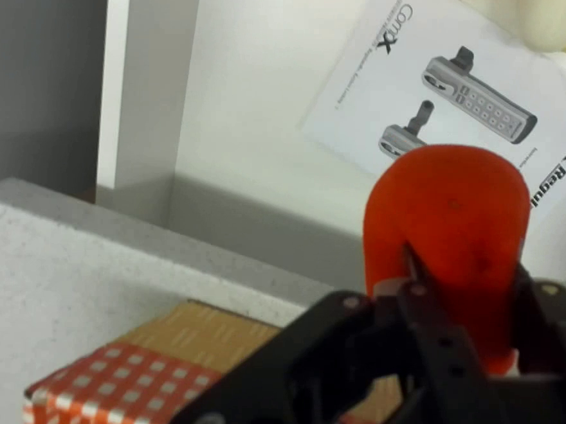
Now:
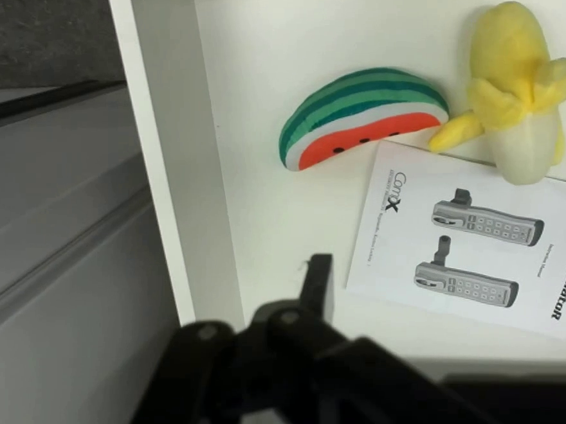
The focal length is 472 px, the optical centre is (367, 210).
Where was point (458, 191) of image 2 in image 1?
[462, 49]
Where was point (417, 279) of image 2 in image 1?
[382, 142]
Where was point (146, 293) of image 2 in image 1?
[77, 70]
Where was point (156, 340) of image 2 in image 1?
[73, 130]
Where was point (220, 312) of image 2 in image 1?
[154, 92]
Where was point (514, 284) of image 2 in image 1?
hidden
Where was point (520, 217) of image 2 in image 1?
[515, 105]
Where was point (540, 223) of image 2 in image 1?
[533, 119]
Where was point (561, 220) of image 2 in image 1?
[556, 123]
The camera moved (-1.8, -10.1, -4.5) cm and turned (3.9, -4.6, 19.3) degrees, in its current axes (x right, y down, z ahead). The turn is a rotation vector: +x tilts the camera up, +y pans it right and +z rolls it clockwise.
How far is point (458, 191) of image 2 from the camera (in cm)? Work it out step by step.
Match in image 1: (462, 49)
Lens distortion: small
Corrected for the turn = (462, 49) rotated by (-3.9, 4.6, -19.3) degrees = (446, 53)
Shift in y = 53 − 191 = -138 px
Pixels from centre = 53 − 210 = -157 px
Depth = (focal length × move down − pixels from centre × move ahead) ÷ shift = (472 × (-10.1) − (-157) × (-4.5)) ÷ (-138) = (-4767.2 − 706.5) ÷ (-138) = -5473.7 ÷ (-138) = 39.7 cm
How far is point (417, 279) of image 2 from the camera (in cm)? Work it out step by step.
Match in image 1: (382, 142)
Lens distortion: small
Corrected for the turn = (382, 142) rotated by (-3.9, 4.6, -19.3) degrees = (401, 166)
Shift in y = 166 − 279 = -113 px
Pixels from centre = 166 − 210 = -44 px
Depth = (focal length × move down − pixels from centre × move ahead) ÷ shift = (472 × (-10.1) − (-44) × (-4.5)) ÷ (-113) = (-4767.2 − 198) ÷ (-113) = -4965.2 ÷ (-113) = 43.9 cm
